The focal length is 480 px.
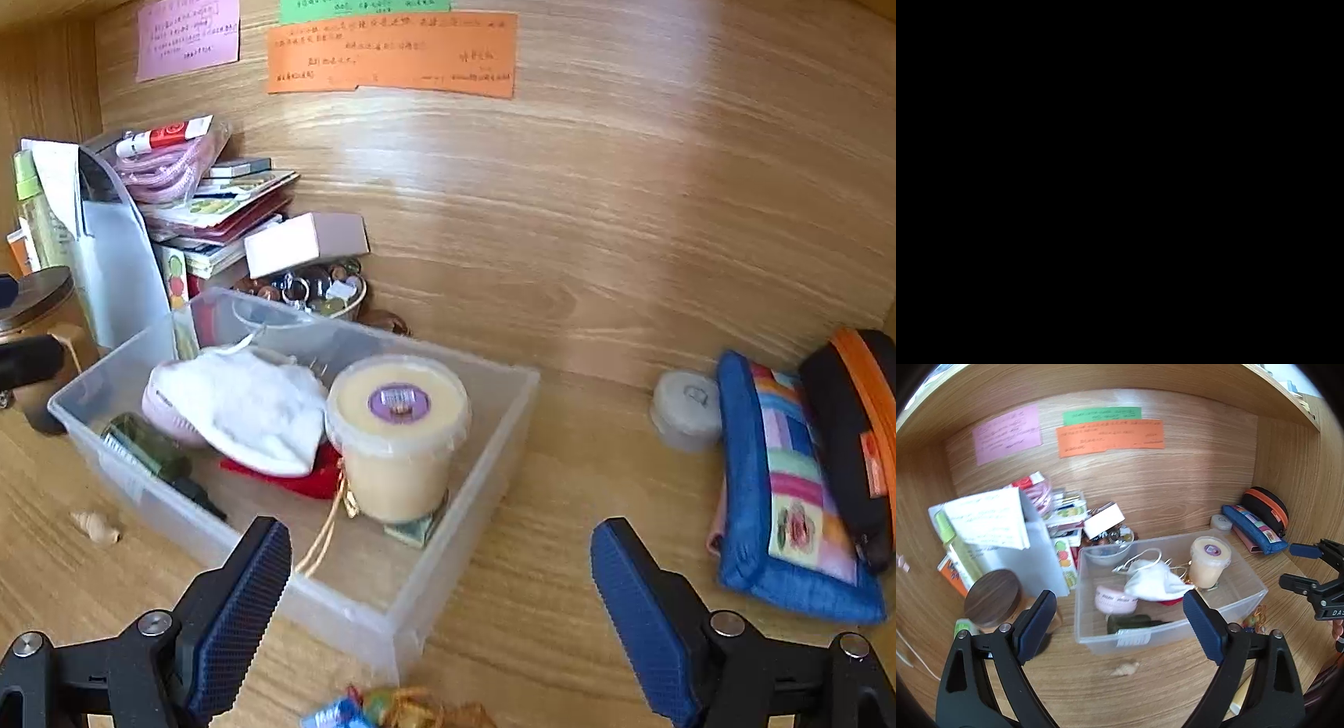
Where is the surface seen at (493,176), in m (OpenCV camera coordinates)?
(0.033, -0.139, 0.335)

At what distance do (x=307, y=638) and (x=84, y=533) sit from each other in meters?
0.170

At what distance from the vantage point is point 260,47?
1.063 ft

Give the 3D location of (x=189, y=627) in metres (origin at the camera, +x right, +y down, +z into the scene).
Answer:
(-0.044, 0.043, 0.064)

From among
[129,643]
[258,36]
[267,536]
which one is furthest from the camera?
[258,36]

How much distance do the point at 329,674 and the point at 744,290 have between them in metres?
0.362

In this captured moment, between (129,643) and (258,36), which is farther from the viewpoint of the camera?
(258,36)

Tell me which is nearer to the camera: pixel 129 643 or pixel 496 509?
pixel 129 643

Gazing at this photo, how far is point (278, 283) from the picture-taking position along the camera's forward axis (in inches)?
14.57

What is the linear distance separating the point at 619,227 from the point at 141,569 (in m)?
0.384

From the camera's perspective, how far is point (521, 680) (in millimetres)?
191

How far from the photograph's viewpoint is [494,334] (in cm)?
40.2

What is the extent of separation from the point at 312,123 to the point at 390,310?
0.178 meters

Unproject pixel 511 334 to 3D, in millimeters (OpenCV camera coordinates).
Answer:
(52, -24, 398)

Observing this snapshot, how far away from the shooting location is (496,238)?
1.180ft

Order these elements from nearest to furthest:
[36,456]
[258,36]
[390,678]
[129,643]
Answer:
[129,643] → [390,678] → [36,456] → [258,36]

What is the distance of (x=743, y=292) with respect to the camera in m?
0.307

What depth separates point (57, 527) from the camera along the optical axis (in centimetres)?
23.1

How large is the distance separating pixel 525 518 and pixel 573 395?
0.422 feet

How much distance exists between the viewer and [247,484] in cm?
28.1

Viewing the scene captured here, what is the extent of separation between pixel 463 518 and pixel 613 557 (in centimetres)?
9.6

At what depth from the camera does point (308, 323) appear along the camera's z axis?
1.023ft

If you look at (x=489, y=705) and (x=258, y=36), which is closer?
(x=489, y=705)
